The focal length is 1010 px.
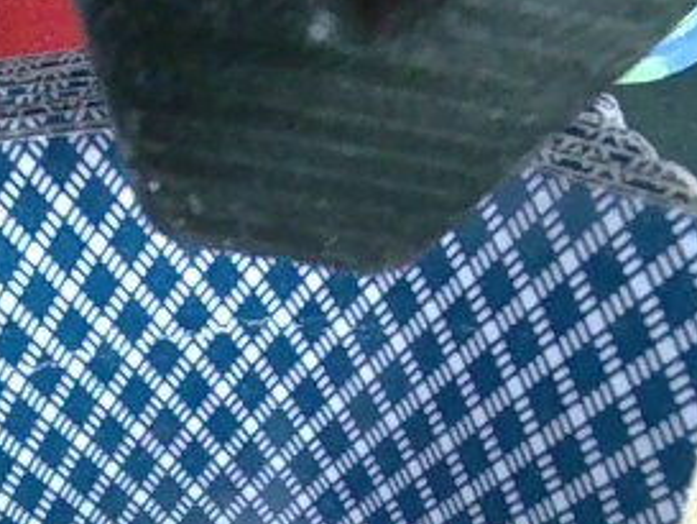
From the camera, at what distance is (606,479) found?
6.3cm

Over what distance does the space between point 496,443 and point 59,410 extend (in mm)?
27

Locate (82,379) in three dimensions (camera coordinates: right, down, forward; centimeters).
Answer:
(-1.6, 0.7, 6.0)

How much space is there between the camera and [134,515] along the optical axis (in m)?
0.065

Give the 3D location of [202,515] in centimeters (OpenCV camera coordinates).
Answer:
(-1.0, 1.7, 6.5)

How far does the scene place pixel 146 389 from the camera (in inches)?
2.40

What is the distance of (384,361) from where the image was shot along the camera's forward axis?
0.200 ft

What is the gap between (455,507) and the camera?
65mm

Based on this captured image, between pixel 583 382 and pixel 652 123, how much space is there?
0.414 ft

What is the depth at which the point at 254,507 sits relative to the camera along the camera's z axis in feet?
0.213

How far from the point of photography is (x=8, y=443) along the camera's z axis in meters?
0.061

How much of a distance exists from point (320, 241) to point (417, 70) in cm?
1.1

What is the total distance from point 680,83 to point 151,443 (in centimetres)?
13.9

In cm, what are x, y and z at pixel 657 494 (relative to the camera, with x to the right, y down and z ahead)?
(1.8, 1.4, 6.3)

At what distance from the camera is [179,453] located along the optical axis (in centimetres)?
6.3

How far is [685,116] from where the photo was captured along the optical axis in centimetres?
17.8
